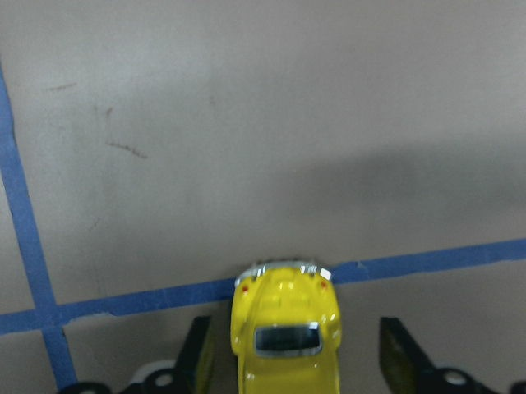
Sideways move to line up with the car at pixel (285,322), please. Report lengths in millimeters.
Left: 4 mm
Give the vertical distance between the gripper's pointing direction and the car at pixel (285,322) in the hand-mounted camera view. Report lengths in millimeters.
Up: 11 mm
